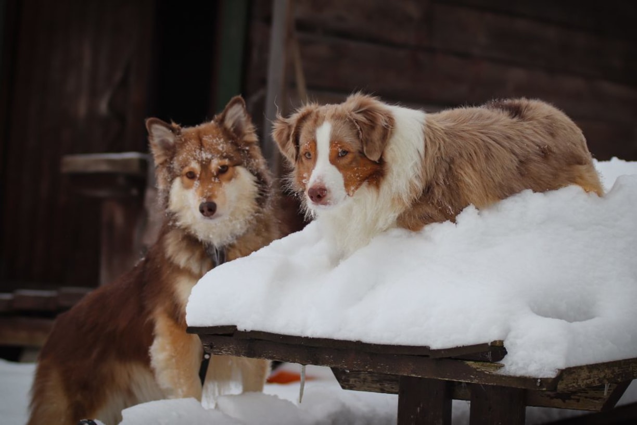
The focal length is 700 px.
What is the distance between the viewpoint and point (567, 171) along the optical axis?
2539mm

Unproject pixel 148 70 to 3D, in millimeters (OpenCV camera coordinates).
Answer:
(-1688, -1409, 6914)

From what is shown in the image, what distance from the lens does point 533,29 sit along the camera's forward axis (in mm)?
6285

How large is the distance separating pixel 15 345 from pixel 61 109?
2.39m

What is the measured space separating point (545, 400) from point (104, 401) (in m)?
2.38

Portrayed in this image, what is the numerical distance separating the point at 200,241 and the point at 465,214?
1718mm

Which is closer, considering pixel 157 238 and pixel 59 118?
pixel 157 238

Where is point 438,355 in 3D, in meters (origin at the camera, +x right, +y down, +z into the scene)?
(0.34, 0.40, 1.96)

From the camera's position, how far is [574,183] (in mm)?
2514

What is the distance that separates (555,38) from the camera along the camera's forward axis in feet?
21.0

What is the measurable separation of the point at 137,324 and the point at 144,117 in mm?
3693

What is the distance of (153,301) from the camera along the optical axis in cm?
361

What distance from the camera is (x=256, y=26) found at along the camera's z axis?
221 inches

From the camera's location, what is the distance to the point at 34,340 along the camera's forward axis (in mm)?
5980

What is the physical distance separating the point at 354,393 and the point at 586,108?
4.30m

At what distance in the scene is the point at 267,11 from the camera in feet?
18.4

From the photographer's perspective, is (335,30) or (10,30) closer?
(335,30)

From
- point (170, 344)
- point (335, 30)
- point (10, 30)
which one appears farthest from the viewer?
point (10, 30)

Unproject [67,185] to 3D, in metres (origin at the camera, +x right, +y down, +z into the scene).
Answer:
(-2.53, -0.27, 7.03)

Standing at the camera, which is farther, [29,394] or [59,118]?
[59,118]

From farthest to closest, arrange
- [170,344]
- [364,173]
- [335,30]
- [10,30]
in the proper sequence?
[10,30]
[335,30]
[170,344]
[364,173]

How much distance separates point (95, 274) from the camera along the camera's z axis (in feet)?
23.8

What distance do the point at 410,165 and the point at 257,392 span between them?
4.54 feet
